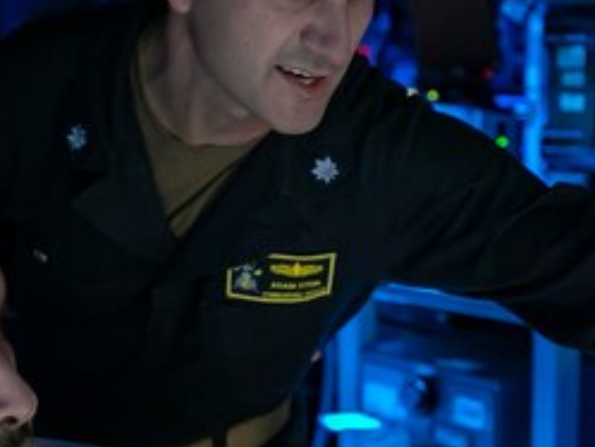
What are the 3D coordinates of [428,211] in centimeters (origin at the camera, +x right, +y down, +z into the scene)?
(17, -2, 181)

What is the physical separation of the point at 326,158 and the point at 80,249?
0.37 metres

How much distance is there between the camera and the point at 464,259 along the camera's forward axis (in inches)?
69.9

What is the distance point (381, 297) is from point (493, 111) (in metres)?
1.04

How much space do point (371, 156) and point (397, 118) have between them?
0.21 ft

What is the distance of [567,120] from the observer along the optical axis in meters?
4.34

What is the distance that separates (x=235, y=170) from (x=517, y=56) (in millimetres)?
4125

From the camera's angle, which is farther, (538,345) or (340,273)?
(538,345)

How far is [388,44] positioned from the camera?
6263mm

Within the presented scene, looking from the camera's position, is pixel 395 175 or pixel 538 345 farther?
pixel 538 345

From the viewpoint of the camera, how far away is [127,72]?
74.7 inches

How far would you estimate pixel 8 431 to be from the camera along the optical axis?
49.9 inches

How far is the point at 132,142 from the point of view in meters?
1.84

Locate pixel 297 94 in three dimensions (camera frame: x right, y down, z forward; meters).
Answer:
(0.00, -0.16, 1.66)

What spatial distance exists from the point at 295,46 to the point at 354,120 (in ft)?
0.79

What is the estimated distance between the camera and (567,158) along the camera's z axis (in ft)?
14.4

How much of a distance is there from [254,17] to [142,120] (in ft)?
0.98

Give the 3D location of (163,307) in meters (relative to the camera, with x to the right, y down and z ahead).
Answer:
(-0.18, 0.12, 1.87)

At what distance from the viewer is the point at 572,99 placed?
4.33m

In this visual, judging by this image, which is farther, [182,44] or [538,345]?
[538,345]

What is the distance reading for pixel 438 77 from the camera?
523cm
